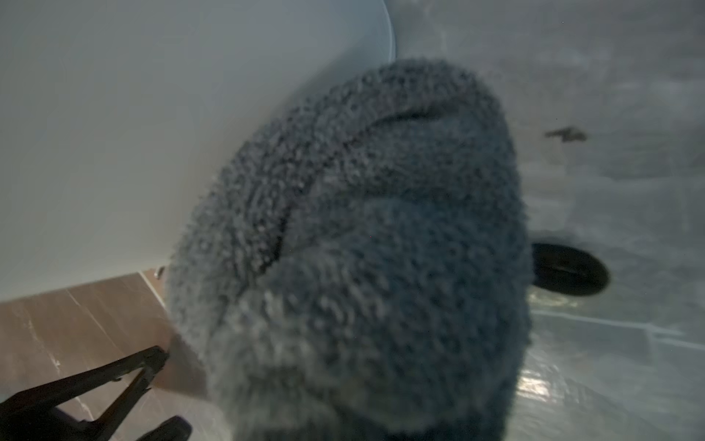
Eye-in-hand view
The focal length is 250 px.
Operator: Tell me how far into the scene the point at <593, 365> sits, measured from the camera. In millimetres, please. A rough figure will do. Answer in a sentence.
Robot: I'd say 95 mm.
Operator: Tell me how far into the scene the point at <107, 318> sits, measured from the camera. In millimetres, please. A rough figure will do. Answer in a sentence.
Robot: I'd say 235 mm.
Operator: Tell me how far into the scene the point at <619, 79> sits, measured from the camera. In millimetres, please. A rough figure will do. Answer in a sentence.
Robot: I'd say 87 mm.
